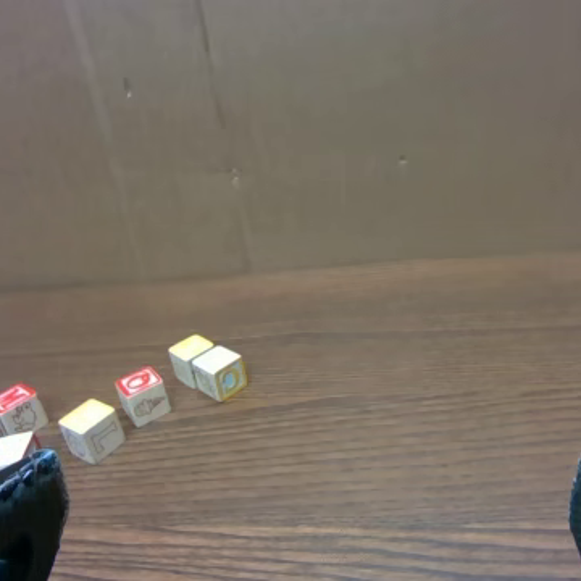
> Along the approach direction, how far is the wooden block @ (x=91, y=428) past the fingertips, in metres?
0.22
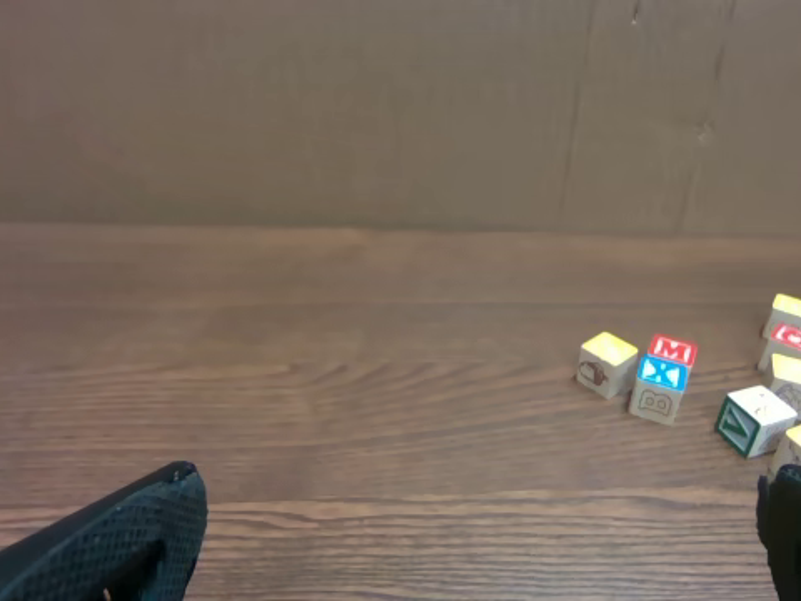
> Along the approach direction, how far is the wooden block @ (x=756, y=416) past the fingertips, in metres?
0.19
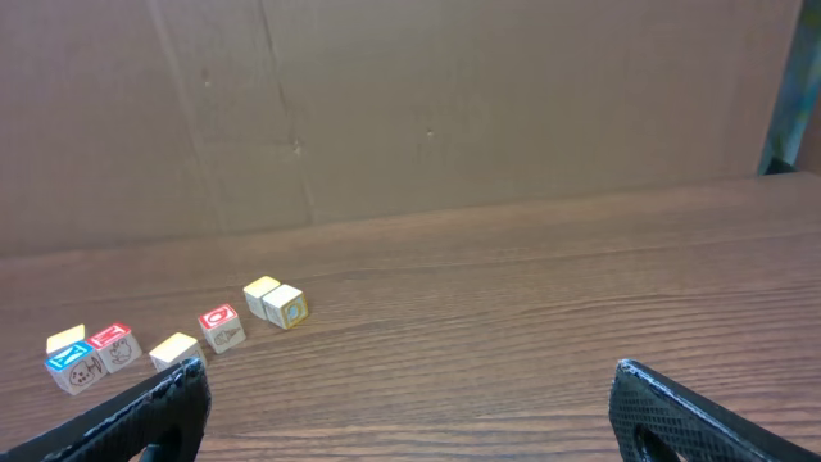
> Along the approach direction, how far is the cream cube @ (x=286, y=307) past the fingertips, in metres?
0.27
